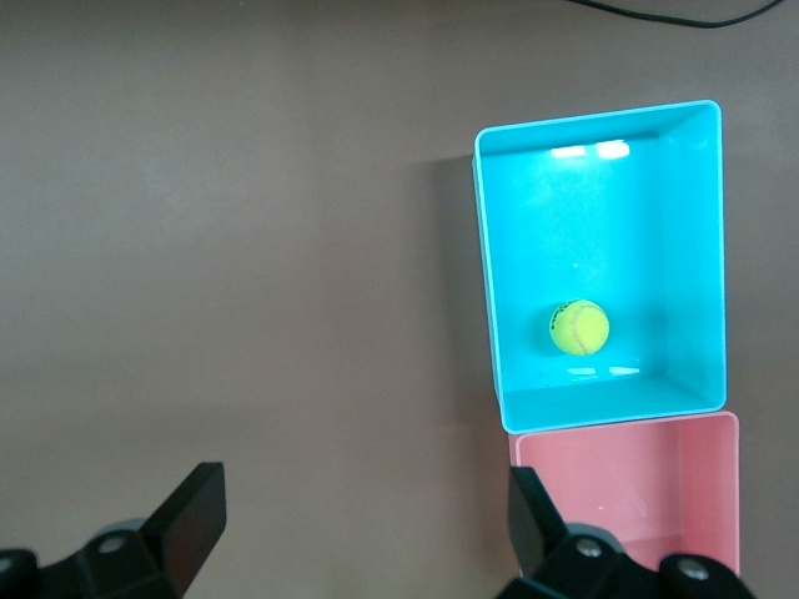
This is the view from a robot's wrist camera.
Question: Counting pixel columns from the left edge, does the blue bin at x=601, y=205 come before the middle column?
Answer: No

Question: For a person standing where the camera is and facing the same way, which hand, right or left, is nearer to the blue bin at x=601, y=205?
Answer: Right

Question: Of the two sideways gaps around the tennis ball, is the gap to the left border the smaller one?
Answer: No

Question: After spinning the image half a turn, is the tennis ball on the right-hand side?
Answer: No

